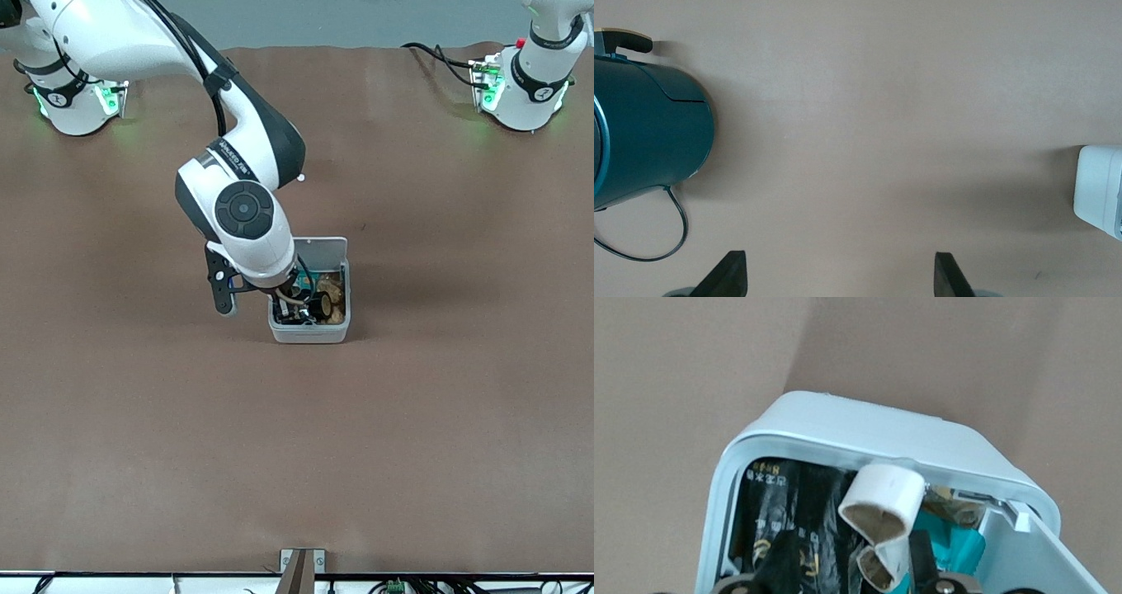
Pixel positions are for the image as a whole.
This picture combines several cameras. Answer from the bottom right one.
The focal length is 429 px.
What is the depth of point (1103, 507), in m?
0.314
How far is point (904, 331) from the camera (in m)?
0.279
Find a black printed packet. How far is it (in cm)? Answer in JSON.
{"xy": [795, 520], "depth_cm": 17.1}
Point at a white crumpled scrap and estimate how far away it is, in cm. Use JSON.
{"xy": [883, 506], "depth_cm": 15.0}
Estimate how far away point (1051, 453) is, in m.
0.302
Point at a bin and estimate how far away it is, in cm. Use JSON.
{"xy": [857, 420], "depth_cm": 22.0}
